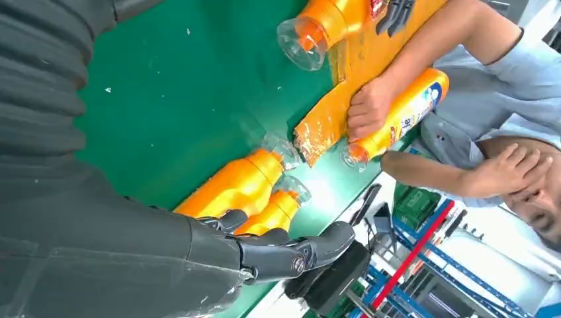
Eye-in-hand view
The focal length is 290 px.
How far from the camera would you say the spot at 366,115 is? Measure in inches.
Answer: The spot at 366,115 sits about 20.2in away.
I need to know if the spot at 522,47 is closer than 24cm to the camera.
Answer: no
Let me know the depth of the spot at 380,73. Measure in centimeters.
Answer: That's 55.8cm.
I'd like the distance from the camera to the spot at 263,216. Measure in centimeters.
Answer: Roughly 45.7cm.
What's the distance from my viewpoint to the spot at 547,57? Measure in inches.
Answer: The spot at 547,57 sits about 21.0in away.
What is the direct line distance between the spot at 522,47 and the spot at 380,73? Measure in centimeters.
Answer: About 26.4cm apart.
